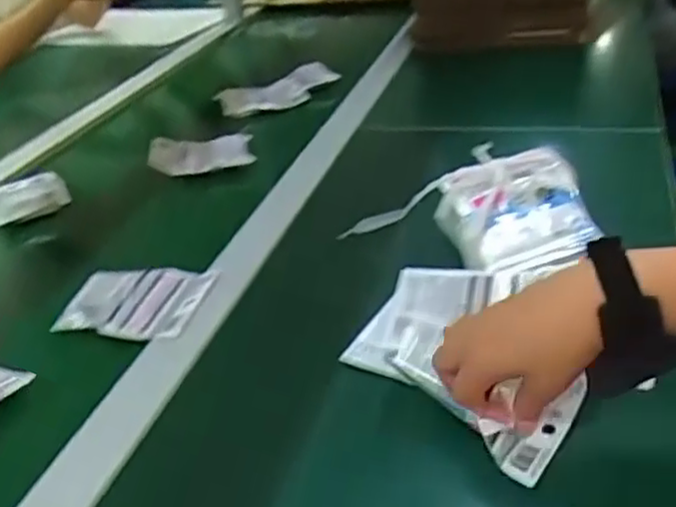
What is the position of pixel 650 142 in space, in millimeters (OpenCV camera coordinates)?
(386, -137, 866)

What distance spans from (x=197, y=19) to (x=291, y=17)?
0.852 feet

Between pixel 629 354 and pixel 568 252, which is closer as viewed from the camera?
pixel 629 354

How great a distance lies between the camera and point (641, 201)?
93.2 centimetres

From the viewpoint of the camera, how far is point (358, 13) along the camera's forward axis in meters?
1.699

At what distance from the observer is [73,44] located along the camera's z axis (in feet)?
5.143

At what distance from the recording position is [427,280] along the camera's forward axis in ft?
2.026

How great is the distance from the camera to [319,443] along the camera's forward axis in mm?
576

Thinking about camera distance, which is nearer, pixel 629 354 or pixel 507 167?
pixel 629 354

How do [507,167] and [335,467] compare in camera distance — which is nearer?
[335,467]

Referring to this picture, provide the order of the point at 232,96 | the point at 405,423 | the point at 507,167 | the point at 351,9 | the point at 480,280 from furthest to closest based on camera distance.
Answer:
the point at 351,9
the point at 232,96
the point at 507,167
the point at 480,280
the point at 405,423

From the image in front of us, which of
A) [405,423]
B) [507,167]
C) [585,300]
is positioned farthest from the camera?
[507,167]

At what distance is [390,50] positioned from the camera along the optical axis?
145.7cm

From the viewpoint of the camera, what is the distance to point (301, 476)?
1.929ft

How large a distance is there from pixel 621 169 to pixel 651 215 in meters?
0.105

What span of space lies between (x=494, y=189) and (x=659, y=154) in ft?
1.087

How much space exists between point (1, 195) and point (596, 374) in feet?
2.703

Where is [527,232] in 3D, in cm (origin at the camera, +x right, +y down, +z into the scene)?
(17.1, -1.9, 63.5)

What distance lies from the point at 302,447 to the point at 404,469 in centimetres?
8.4

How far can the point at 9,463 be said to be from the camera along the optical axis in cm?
59.5

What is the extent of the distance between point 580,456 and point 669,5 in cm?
176.4

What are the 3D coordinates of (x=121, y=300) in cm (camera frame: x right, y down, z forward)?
(-20.9, 4.6, 70.3)

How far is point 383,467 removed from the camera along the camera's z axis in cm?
57.6
